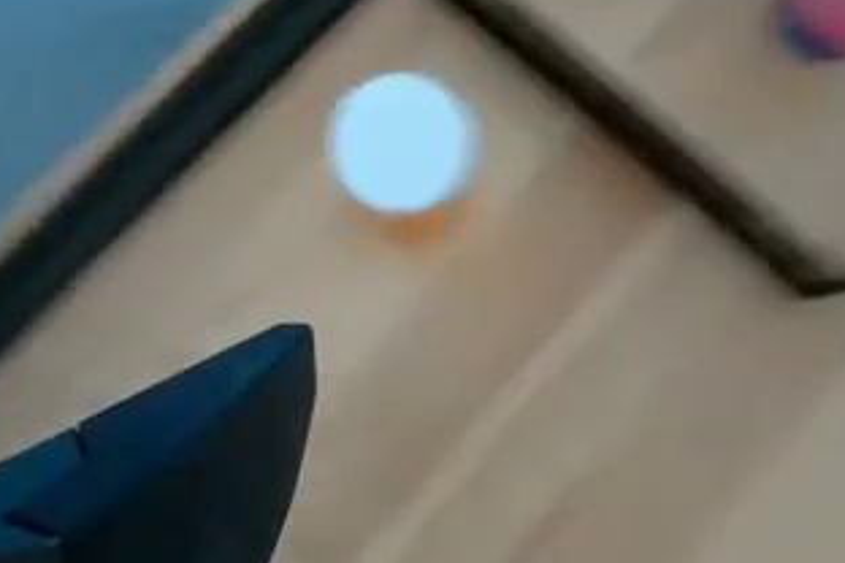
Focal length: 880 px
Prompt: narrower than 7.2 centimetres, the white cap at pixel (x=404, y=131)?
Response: yep

